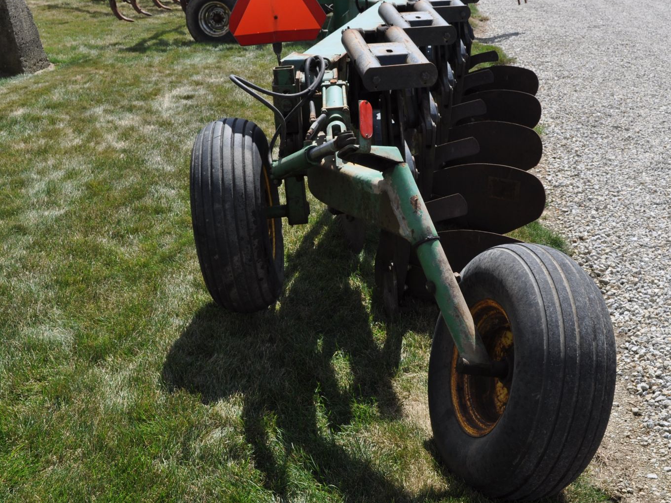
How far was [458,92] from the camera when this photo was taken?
20.1 feet

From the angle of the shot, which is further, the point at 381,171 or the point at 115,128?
the point at 115,128

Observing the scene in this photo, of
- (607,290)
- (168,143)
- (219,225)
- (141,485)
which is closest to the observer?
(141,485)

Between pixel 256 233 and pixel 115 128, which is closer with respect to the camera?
pixel 256 233

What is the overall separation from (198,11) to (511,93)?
20.5 ft

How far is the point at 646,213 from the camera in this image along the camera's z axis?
17.1ft

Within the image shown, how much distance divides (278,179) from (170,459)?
1354mm

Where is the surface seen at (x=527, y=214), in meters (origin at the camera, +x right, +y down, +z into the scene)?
(1.05, -0.20, 4.33)

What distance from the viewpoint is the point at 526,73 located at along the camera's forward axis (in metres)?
6.66

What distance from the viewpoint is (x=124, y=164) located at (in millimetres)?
6383

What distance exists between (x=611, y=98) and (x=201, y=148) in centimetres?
574

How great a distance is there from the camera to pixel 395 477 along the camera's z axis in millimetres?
2872

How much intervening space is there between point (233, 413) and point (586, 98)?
605 centimetres

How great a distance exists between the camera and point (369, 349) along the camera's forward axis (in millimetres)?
3724

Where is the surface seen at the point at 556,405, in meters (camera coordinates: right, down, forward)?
(0.64, 0.45, 2.28)

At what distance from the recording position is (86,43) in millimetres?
11487

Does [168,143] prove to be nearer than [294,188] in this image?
No

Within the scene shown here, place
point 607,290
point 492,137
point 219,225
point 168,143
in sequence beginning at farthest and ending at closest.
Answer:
point 168,143
point 492,137
point 607,290
point 219,225

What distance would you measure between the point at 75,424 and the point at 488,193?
242cm

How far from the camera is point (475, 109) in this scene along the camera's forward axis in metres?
5.45

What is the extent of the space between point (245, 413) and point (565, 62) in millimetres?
7645

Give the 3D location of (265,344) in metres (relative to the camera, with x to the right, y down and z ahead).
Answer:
(-0.32, 0.43, 3.74)

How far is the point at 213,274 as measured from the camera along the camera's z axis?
346 cm
